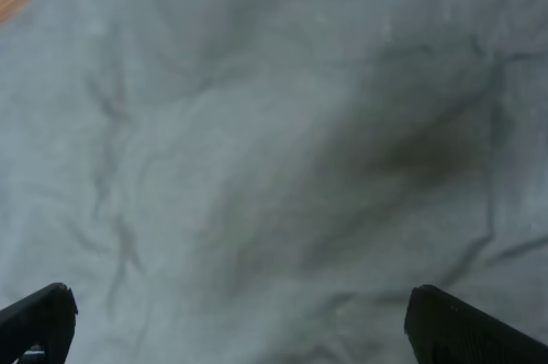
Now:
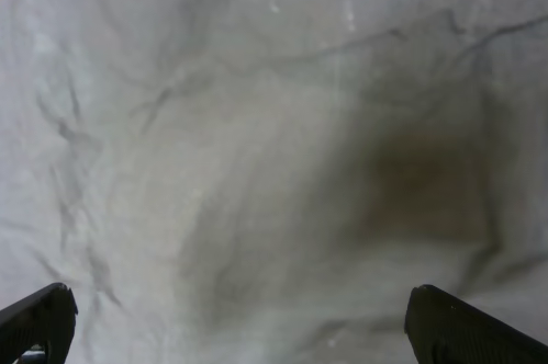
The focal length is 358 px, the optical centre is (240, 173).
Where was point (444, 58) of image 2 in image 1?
[463, 75]
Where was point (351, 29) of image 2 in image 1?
[387, 41]
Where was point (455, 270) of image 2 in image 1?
[454, 254]
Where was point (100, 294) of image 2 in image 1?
[126, 261]
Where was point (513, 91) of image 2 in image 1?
[519, 108]
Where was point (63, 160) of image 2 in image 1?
[101, 135]
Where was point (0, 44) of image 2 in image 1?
[47, 21]
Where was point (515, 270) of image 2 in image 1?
[505, 258]
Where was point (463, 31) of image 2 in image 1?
[484, 52]
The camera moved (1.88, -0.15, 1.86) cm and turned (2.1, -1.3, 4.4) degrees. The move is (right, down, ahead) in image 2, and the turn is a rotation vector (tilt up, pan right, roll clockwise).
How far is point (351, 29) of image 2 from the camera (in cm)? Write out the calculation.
In image 1: (387, 41)
Lens distortion: small
Corrected for the turn = (387, 41) rotated by (-2.1, 1.3, -4.4) degrees = (384, 43)
Disparity in x = 384 − 351 = 33 px
Pixels from centre = 384 − 240 = 144 px
Depth = (focal length × move right − pixels from centre × move ahead) / disparity = (358 × 1.88 − 144 × 1.86) / 33 = (673.04 − 267.84) / 33 = 405.2 / 33 = 12.3 cm
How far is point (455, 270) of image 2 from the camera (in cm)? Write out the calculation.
In image 1: (454, 254)
Lens distortion: small
Corrected for the turn = (454, 254) rotated by (-2.1, 1.3, -4.4) degrees = (473, 252)
Disparity in x = 473 − 455 = 18 px
Pixels from centre = 473 − 240 = 233 px
Depth = (focal length × move right − pixels from centre × move ahead) / disparity = (358 × 1.88 − 233 × 1.86) / 18 = (673.04 − 433.38) / 18 = 239.66 / 18 = 13.3 cm
